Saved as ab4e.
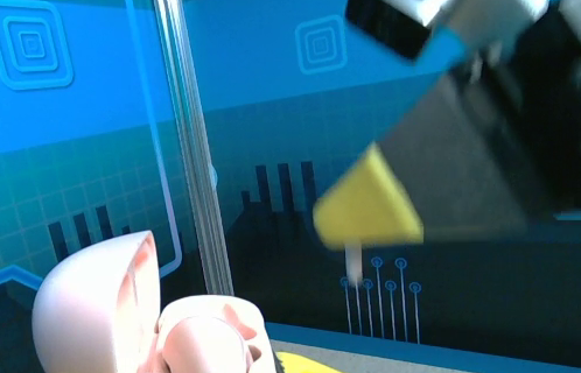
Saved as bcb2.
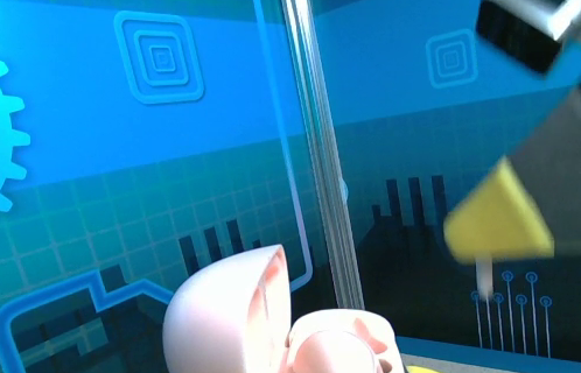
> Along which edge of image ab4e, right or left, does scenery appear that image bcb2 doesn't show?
right
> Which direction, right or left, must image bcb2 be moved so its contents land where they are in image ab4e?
left
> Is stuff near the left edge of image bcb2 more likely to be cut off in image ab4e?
yes
